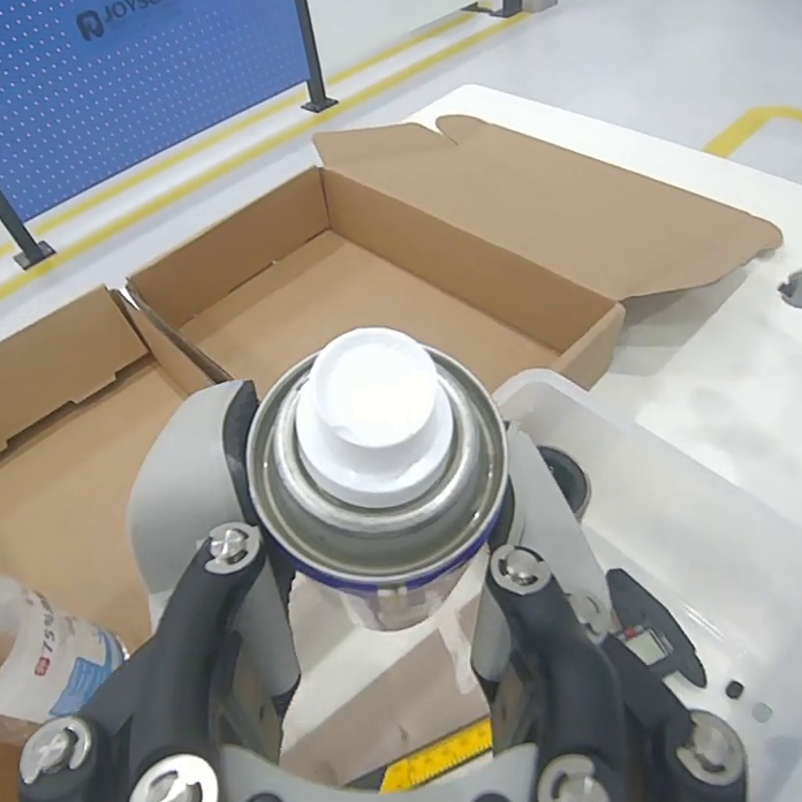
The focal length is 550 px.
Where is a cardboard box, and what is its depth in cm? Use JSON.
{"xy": [493, 243], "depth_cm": 41.8}
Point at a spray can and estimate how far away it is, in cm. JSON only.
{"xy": [375, 455], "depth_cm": 8.7}
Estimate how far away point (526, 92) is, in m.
2.375
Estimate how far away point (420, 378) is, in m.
0.088
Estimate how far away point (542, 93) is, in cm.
234.3
